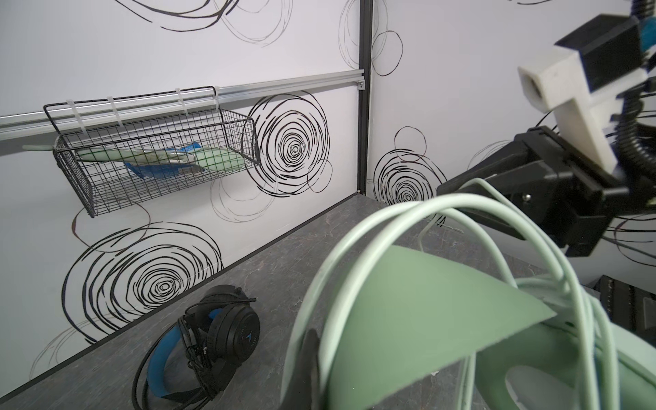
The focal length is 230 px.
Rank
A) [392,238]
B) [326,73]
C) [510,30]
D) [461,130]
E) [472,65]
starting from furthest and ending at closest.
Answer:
[326,73], [461,130], [472,65], [510,30], [392,238]

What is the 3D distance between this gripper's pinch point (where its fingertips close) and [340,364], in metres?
0.028

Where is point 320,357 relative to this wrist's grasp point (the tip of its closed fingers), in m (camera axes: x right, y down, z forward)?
(-0.001, -0.004, -0.017)

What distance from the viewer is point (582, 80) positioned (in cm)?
13.8

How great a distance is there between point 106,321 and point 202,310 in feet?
0.909

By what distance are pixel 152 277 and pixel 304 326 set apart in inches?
25.36

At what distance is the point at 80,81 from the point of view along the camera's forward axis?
1.273 ft

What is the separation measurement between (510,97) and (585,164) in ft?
1.690

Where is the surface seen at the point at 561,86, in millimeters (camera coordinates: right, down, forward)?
(147, -71, 142)

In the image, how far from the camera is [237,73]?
1.790ft

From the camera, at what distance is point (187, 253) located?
61.1cm

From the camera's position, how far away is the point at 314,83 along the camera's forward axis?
66.4 centimetres

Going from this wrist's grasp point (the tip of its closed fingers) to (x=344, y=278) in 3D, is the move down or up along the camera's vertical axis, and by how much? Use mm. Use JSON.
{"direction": "up", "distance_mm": 26}

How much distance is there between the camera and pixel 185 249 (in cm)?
60.4

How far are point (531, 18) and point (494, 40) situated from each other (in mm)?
66

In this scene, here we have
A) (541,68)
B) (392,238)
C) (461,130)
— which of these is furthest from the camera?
(461,130)

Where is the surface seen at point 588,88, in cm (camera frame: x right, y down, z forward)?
(16.0, -6.8, 13.9)

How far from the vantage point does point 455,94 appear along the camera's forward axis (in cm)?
63.6

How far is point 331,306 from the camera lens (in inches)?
3.09

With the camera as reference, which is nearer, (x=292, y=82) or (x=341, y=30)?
(x=292, y=82)

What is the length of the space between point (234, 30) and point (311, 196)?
0.491m

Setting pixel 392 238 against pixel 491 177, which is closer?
pixel 392 238

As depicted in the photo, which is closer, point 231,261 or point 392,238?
point 392,238

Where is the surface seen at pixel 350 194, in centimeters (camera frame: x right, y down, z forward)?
(10.8, -5.8, 98.7)

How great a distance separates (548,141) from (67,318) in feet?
2.737

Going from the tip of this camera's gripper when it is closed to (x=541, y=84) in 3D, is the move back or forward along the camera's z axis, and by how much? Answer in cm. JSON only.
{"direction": "forward", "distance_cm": 5.2}

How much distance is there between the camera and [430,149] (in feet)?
2.447
